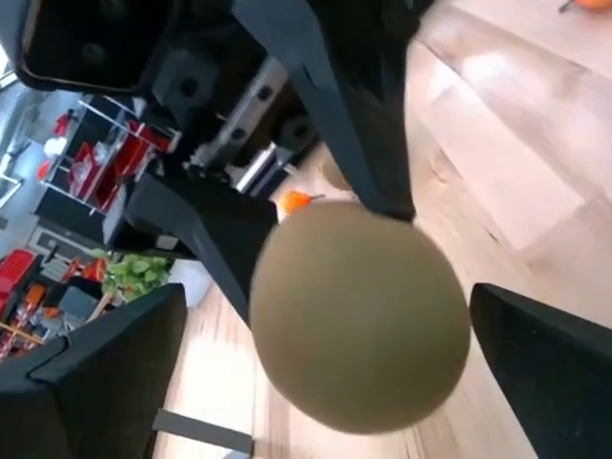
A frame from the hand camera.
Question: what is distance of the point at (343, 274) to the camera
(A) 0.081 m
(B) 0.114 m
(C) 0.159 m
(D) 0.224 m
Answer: A

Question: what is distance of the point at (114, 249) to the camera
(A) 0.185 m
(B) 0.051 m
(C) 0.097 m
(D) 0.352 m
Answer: A

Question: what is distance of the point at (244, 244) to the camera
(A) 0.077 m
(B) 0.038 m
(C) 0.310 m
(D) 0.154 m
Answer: D

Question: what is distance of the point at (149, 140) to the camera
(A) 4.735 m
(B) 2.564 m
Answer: A

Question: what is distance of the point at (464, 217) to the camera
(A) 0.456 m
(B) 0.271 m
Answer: B

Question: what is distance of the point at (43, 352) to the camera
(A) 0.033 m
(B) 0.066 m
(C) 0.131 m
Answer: B

